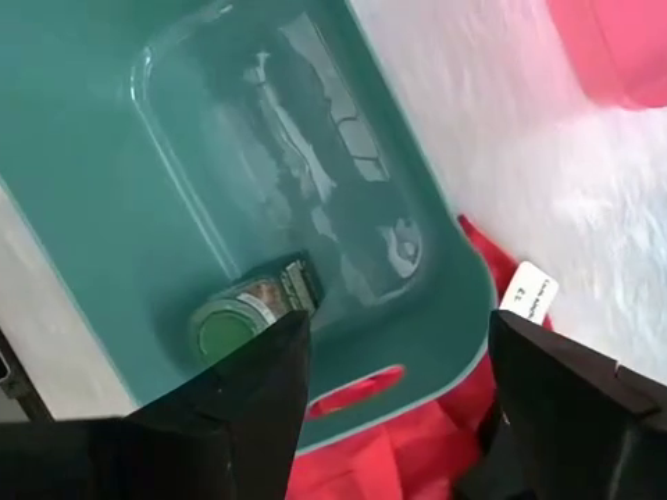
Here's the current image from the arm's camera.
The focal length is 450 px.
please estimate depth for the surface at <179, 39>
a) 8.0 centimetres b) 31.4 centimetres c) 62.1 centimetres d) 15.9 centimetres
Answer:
b
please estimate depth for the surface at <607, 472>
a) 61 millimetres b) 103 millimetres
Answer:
a
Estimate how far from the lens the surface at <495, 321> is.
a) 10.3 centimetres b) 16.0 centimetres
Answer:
a
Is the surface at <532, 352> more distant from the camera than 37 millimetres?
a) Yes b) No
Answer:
a
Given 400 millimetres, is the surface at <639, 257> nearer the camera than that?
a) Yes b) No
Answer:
a
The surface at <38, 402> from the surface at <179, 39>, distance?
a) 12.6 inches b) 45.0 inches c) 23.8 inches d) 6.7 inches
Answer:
a
